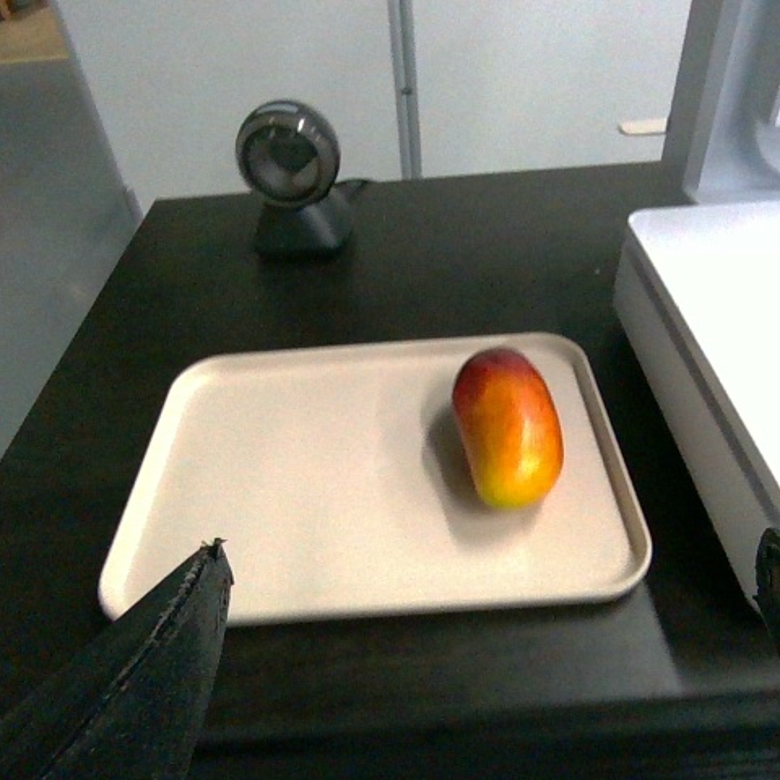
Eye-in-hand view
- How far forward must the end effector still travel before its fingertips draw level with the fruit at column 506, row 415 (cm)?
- Approx. 24.2 centimetres.
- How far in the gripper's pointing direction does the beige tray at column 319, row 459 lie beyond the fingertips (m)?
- Still 0.278 metres.
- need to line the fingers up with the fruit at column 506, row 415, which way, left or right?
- That's right.
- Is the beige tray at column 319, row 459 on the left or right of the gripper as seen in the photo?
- Should be left.
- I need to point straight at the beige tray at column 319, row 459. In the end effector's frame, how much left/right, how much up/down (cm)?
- Move 8.0 centimetres to the left and 18.0 centimetres down.
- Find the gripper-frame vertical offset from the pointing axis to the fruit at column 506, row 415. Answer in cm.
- In the end effector's frame, the vertical correction needed to align with the fruit at column 506, row 415 is 12.5 centimetres down.
